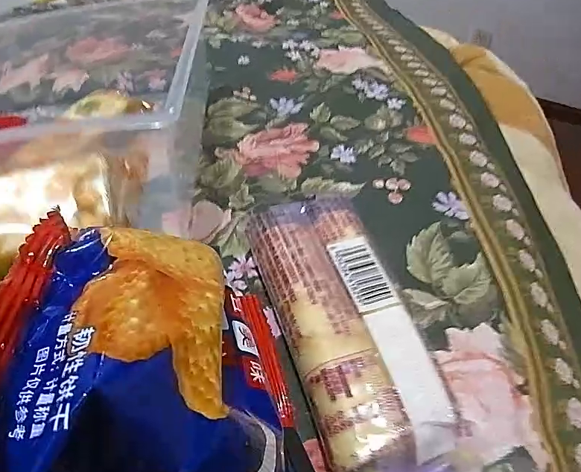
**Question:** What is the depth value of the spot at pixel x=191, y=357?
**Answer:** 7.6 centimetres

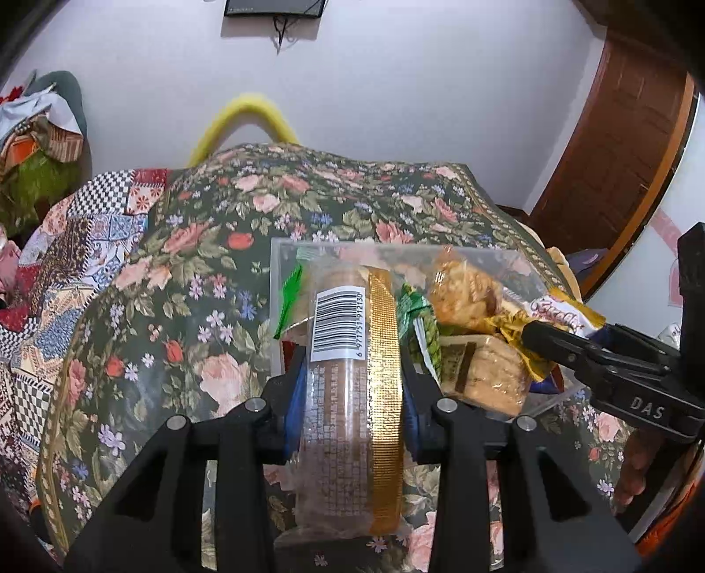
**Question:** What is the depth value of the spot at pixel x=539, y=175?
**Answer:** 167.1 centimetres

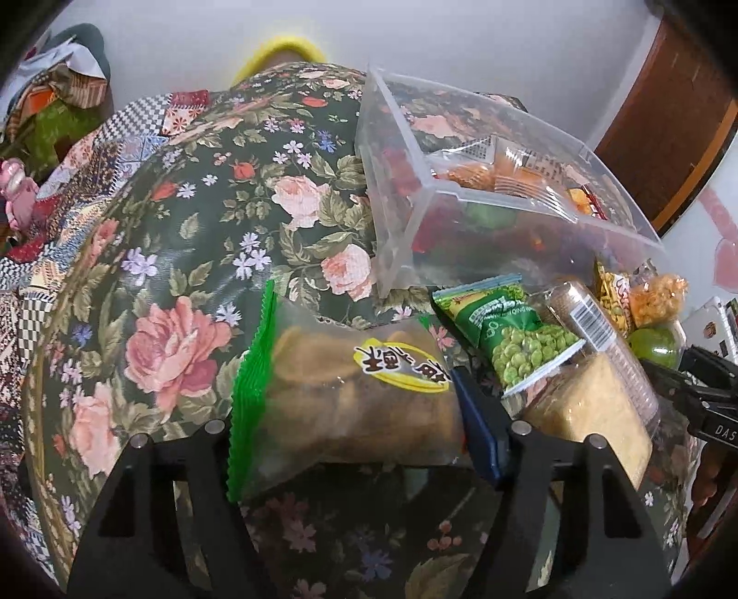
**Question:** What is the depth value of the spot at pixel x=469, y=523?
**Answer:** 8.7 centimetres

